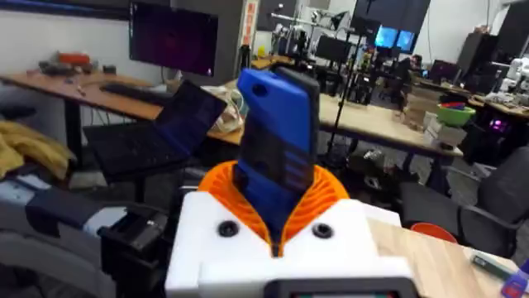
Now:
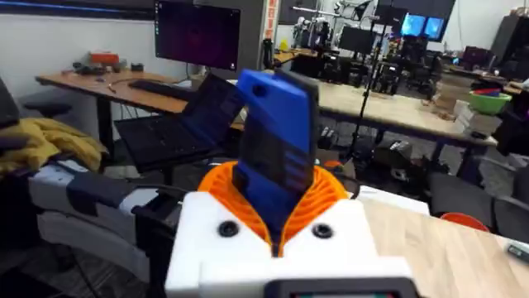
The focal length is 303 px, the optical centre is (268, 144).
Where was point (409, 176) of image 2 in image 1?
[382, 185]
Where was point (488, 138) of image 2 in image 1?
[455, 149]
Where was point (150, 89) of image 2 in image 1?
[122, 93]
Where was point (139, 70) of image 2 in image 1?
[111, 73]
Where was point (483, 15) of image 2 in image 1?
[450, 31]
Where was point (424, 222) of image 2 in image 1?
[395, 233]
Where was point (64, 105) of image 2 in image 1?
[28, 108]
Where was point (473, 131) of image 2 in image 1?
[440, 142]
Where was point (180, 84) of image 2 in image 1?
[155, 89]
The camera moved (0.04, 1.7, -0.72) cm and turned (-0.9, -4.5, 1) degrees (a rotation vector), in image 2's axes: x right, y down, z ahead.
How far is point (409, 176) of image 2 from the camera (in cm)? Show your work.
Same point in image 1: (382, 185)
Lens distortion: small
Corrected for the turn = (382, 185) rotated by (0.9, 4.5, -1) degrees = (410, 179)
Disparity in y = 179 - 176 = 3 px, too small to triangulate
Depth by eye ≈ 236.9 cm
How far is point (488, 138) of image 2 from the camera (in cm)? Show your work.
Same point in image 1: (455, 149)
Lens distortion: small
Corrected for the turn = (455, 149) rotated by (0.9, 4.5, -1) degrees = (490, 141)
Disparity in y = 141 - 138 = 3 px, too small to triangulate
Depth by eye ≈ 181.7 cm
